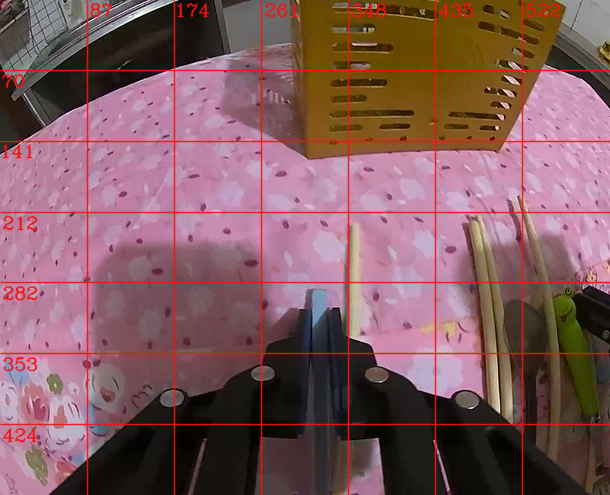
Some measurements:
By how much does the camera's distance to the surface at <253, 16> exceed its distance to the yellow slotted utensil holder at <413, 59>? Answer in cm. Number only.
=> 59.4
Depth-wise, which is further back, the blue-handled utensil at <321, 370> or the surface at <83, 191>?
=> surface at <83, 191>
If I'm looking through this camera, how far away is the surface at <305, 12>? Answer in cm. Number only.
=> 9.3
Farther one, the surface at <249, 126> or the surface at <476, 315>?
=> surface at <249, 126>
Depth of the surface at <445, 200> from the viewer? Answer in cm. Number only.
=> 15.5
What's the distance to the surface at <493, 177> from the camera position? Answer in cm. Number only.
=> 16.3
